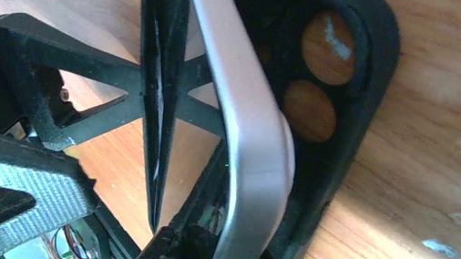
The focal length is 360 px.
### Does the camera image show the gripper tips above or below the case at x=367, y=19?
Below.

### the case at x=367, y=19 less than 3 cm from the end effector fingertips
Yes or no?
No.

